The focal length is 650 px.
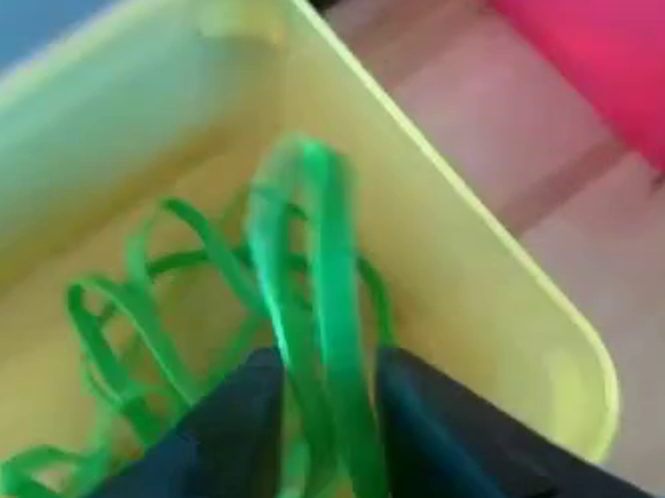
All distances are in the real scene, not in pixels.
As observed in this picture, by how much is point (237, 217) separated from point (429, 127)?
0.066 meters

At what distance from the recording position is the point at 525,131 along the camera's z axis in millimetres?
206

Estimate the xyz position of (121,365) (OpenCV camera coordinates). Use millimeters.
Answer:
(-57, 31, 169)

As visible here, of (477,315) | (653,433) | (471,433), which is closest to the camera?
(471,433)

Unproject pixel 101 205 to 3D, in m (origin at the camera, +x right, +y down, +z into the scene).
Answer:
(-0.066, -0.013, 0.181)

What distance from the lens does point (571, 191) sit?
7.93 inches

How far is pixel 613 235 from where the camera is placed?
0.650ft

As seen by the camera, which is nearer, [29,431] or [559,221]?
[29,431]

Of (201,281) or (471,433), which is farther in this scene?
(201,281)

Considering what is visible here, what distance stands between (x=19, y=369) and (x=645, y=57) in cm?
18.9

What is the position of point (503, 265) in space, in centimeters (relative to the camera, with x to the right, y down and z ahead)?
(3.3, 0.3, 12.9)

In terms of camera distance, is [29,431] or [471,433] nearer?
[471,433]

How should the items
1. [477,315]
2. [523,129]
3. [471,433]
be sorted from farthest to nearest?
[523,129]
[477,315]
[471,433]

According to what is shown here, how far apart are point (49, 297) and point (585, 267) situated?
0.156 metres

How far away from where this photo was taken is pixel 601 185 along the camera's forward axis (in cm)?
20.2

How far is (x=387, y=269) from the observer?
18.3 cm

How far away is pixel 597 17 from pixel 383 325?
3.97 inches

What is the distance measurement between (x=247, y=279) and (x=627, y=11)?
0.120 metres

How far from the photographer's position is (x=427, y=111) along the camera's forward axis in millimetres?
206

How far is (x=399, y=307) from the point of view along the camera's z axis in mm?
187

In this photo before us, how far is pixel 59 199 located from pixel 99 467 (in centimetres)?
7.0

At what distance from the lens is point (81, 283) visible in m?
0.172

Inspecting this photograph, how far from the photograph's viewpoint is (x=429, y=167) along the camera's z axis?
0.131m
